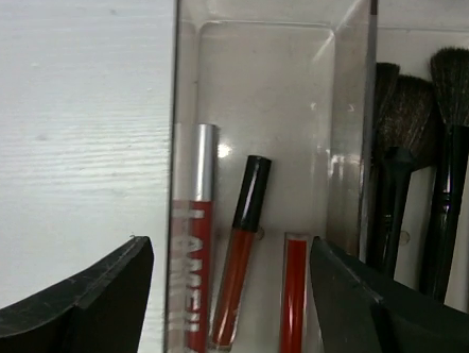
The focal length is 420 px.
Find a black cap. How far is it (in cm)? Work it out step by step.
Location: (257, 172)
Opposite edges: (244, 229), (261, 156)
Span in pixels = √((261 - 244)² + (229 - 156)²) = 75 px
Real span ≈ 3.8 cm
Distance = focal length × real span / span in pixels = 420 × 3.8 / 75 = 21.3 cm
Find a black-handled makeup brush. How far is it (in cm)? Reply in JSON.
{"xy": [459, 71], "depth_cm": 20.7}
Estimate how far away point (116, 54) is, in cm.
22.5
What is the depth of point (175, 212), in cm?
21.4
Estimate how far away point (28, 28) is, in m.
0.225
